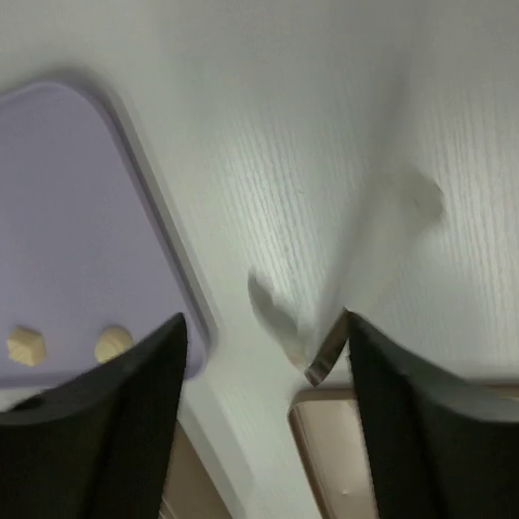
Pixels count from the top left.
How far off are the gripper fingertips from the purple tray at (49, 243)? -> ~22.9 cm
